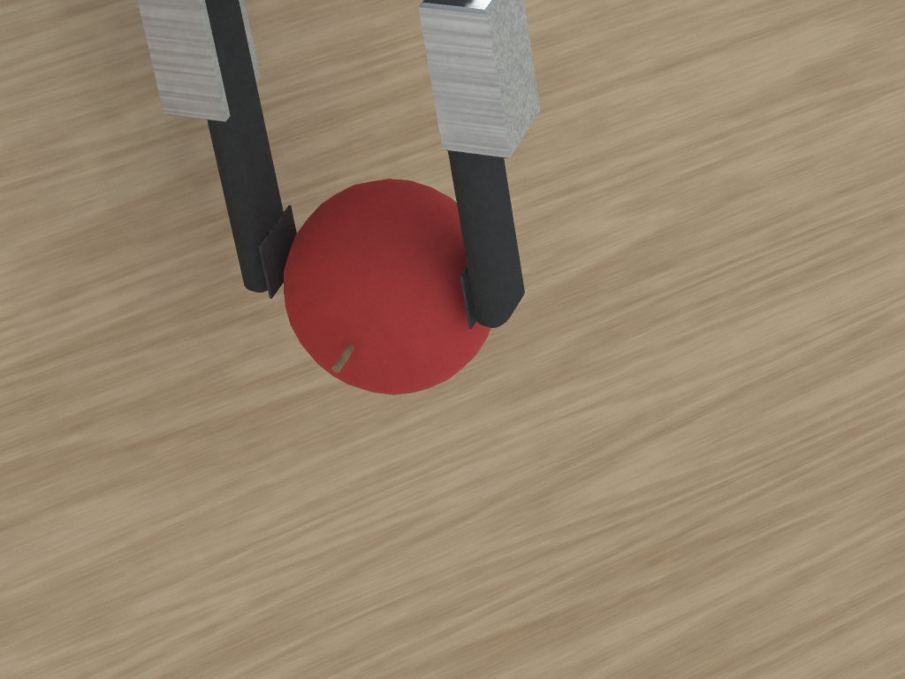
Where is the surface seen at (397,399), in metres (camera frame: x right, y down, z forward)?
(-0.018, 0.020, 1.038)

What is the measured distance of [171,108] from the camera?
891mm

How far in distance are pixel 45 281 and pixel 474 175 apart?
0.472ft

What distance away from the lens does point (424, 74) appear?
3.241 feet

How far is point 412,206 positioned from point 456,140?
0.168 feet

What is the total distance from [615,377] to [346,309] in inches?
8.75

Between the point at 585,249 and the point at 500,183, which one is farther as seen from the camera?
the point at 585,249

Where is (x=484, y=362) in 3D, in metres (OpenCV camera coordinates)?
(0.011, 0.008, 1.056)

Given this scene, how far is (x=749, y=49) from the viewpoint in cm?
107.6

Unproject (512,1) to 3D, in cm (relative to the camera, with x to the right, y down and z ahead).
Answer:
(1.6, -9.0, 83.8)

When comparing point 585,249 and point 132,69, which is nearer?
point 132,69

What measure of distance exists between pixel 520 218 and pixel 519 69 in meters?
0.193

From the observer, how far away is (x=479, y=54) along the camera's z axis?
0.834m

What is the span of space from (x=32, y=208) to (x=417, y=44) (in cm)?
14.1

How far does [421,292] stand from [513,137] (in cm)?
6.3

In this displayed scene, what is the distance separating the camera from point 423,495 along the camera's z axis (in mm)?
1064

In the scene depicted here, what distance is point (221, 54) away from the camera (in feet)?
2.875

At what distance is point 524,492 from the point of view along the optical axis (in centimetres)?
109.5

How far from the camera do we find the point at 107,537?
98.3 cm

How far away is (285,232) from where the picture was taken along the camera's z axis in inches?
36.45
